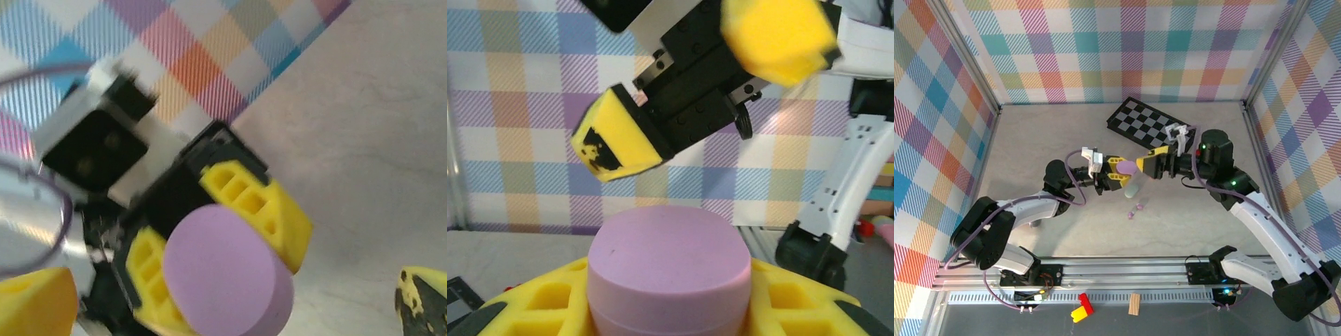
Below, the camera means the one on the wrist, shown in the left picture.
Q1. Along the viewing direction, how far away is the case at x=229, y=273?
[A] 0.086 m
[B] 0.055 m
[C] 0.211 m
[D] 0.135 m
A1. D

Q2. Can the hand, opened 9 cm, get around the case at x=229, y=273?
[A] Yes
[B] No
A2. A

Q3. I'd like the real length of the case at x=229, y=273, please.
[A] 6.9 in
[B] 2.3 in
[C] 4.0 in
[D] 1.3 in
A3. B

